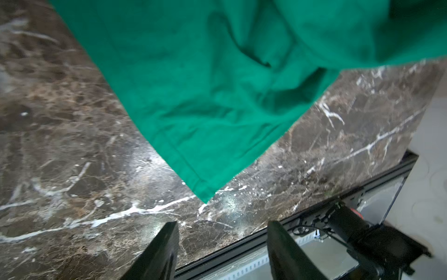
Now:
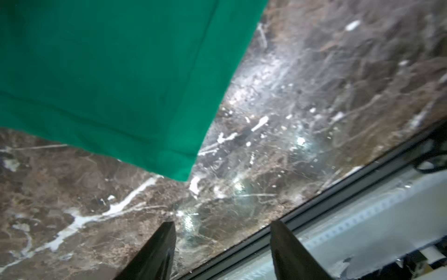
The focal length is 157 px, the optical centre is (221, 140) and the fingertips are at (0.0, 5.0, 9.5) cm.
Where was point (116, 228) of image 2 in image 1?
[144, 222]
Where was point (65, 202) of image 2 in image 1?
[138, 196]
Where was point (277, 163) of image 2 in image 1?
[241, 209]
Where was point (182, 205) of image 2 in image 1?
[188, 218]
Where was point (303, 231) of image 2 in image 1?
[236, 261]
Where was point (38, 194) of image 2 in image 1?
[131, 186]
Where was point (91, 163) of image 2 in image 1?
[171, 180]
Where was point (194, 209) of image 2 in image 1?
[192, 223]
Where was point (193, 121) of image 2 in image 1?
[222, 178]
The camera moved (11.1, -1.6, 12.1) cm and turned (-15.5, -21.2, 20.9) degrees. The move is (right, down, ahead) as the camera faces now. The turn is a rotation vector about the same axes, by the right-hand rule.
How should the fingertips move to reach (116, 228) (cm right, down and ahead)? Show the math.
Match in image 1: (144, 222)
Lens distortion: small
With the camera's turn undone = (144, 222) rotated by (15.5, 21.2, -20.9) degrees = (232, 179)
Parallax in x = 232 - 116 = 116 px
Pixels from centre = 232 - 221 = 11 px
Depth = (focal length · move right - pixels from centre · move ahead) / parallax = (157 · 11.1 - 11 · 12.1) / 116 = (1742.7 - 133.1) / 116 = 1609.6 / 116 = 13.9 cm
Right of the camera ≈ -9.3 cm
Down from the camera ≈ 7.3 cm
From the fingertips = (right, down, depth) - fingertips = (-9.3, 7.3, 13.9) - (0.0, 5.0, 9.5) = (-9.3, 2.3, 4.4) cm
Is that point where the fingertips would close? no
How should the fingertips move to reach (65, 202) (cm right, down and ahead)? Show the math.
Match in image 1: (138, 196)
Lens distortion: small
With the camera's turn undone = (138, 196) rotated by (15.5, 21.2, -20.9) degrees = (219, 161)
Parallax in x = 219 - 65 = 154 px
Pixels from centre = 219 - 221 = -2 px
Depth = (focal length · move right - pixels from centre · move ahead) / parallax = (157 · 11.1 - (-2) · 12.1) / 154 = (1742.7 - (-24.2)) / 154 = 1766.9 / 154 = 11.5 cm
Right of the camera ≈ -11.5 cm
Down from the camera ≈ 4.3 cm
From the fingertips = (right, down, depth) - fingertips = (-11.5, 4.3, 11.5) - (0.0, 5.0, 9.5) = (-11.5, -0.7, 2.0) cm
Is that point where the fingertips would close? no
